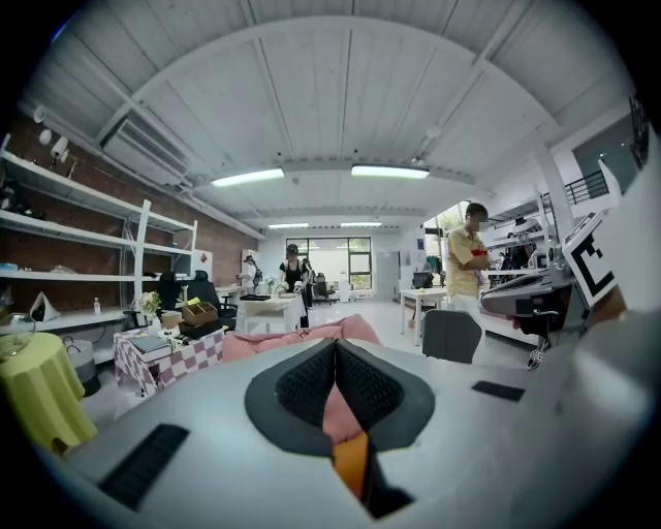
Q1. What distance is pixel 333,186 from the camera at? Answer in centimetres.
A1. Around 310.6 centimetres

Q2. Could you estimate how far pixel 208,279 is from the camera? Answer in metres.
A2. Around 2.334 metres

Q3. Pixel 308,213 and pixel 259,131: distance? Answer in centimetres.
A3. Around 264.2 centimetres

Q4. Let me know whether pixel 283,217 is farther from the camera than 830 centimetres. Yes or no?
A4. No

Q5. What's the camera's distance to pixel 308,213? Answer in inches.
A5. Around 163.5 inches

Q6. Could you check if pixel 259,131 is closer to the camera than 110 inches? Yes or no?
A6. Yes

